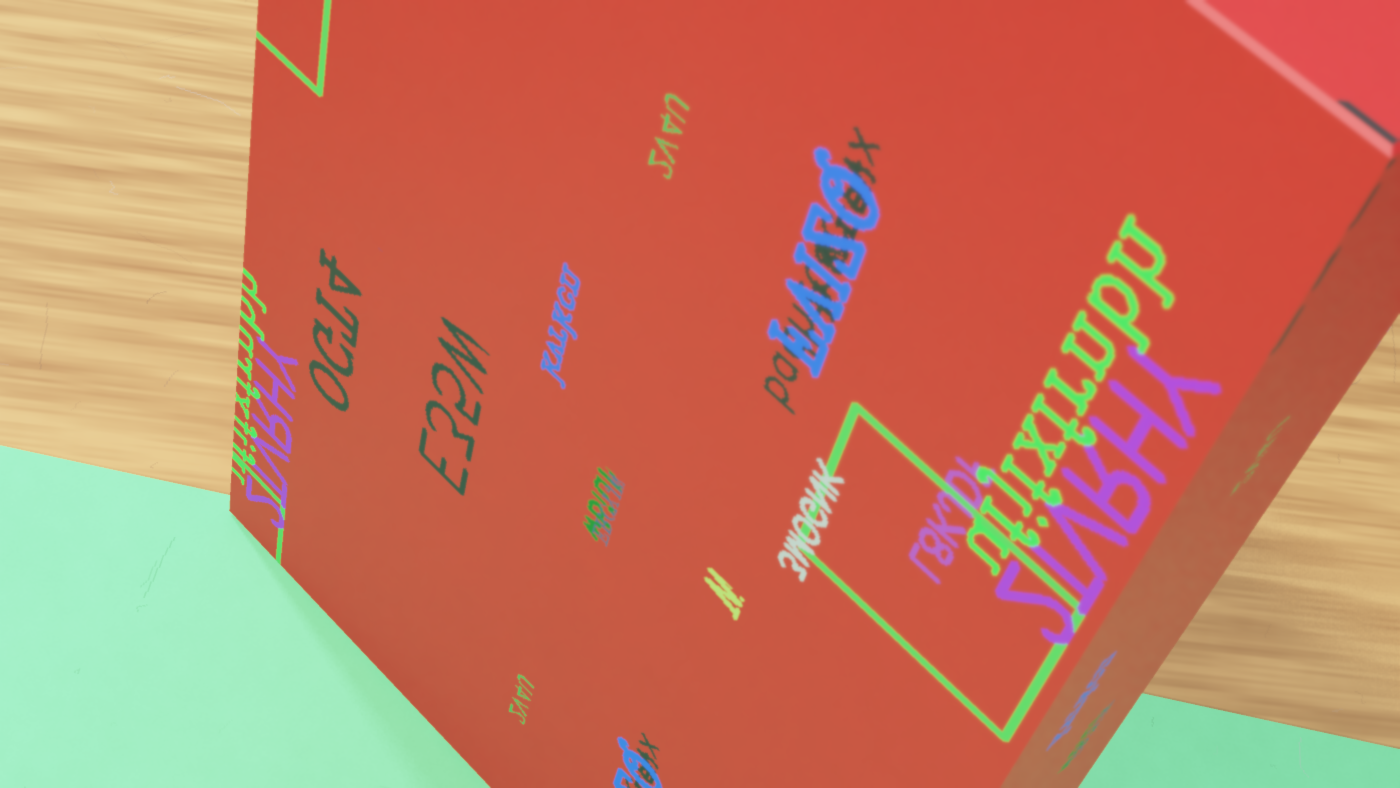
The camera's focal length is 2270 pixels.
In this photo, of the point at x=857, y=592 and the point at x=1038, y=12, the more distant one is the point at x=857, y=592.
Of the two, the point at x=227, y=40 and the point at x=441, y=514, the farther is the point at x=227, y=40.
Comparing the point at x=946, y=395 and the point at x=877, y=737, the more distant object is the point at x=877, y=737.
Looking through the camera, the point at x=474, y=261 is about 38.6 centimetres away.
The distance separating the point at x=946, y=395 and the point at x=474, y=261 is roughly 10.5 centimetres.
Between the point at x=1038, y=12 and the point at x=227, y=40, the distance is 38.6 centimetres.
